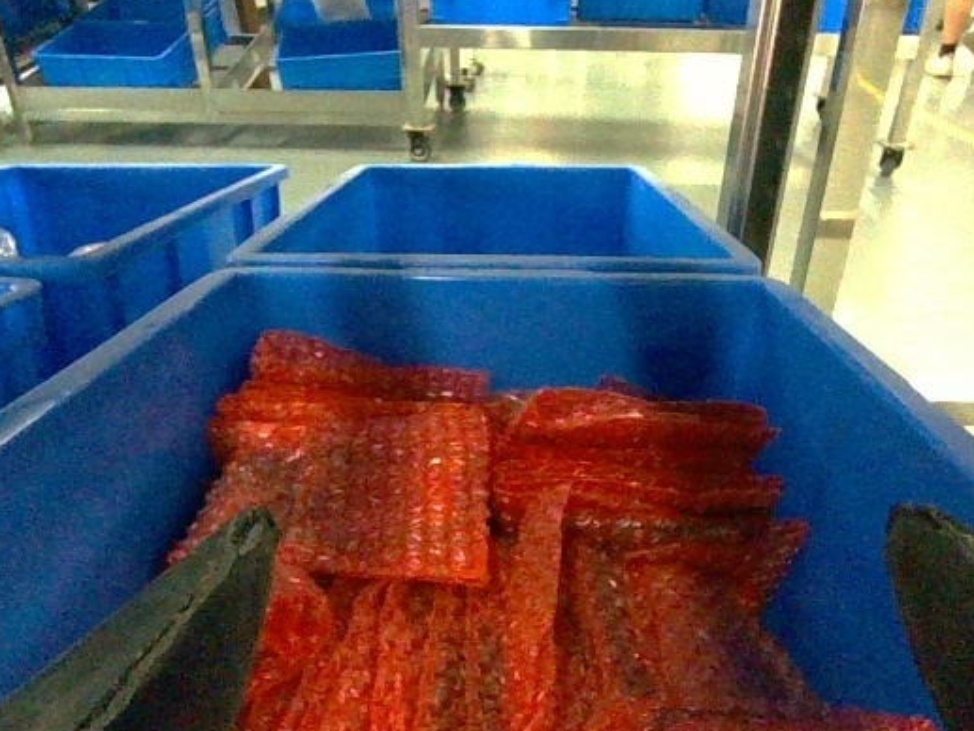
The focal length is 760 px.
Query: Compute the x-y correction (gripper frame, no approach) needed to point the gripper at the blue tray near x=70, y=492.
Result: It's 18.1 centimetres left and 11.6 centimetres down in the gripper's frame.
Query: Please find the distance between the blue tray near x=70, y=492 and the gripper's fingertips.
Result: I estimate 26.1 centimetres.
